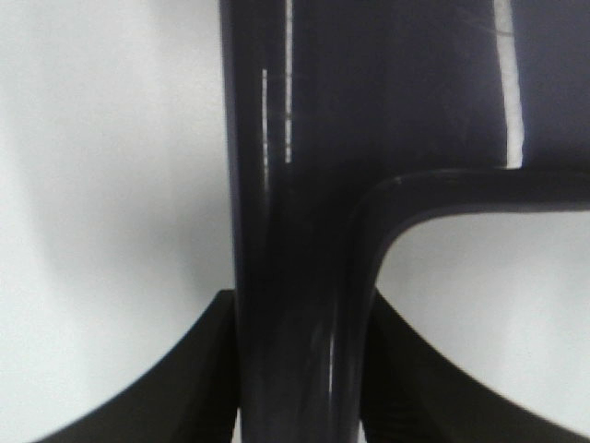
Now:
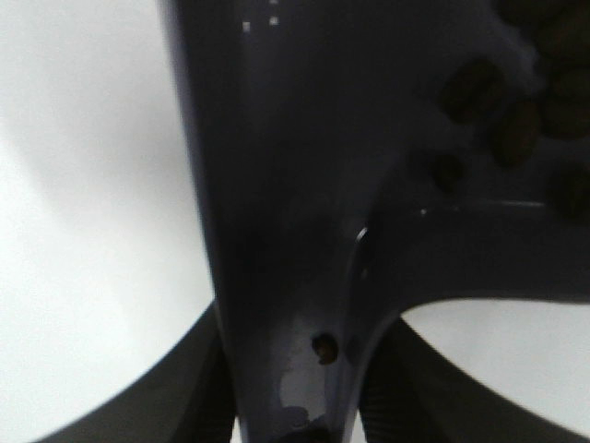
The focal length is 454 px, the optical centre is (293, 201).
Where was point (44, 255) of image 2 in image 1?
[50, 314]
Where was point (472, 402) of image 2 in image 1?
on the gripper
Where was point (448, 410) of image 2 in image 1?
on the gripper
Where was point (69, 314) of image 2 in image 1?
[47, 388]
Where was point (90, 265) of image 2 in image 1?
[93, 324]
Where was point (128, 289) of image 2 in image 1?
[122, 352]
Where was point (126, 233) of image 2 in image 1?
[141, 286]
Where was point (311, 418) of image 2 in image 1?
out of view
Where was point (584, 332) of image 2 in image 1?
[511, 376]
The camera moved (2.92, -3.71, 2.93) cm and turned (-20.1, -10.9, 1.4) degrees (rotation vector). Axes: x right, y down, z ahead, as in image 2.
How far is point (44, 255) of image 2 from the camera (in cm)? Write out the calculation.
Match in image 1: (50, 314)
Lens distortion: small
With the camera's turn undone = (50, 314) rotated by (20.1, 10.9, -1.4) degrees = (158, 154)
Parallax in x = 158 − 44 = 114 px
Pixels from centre = 158 − 293 = -135 px
Depth = (focal length × move right − pixels from centre × move ahead) ÷ parallax = (454 × 2.92 − (-135) × 2.93) ÷ 114 = (1325.68 − (-395.55)) ÷ 114 = 1721.23 ÷ 114 = 15.1 cm
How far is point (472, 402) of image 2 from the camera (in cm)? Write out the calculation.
Match in image 1: it moves with the camera, so can't triangulate
Estimated depth ≈ 7.2 cm
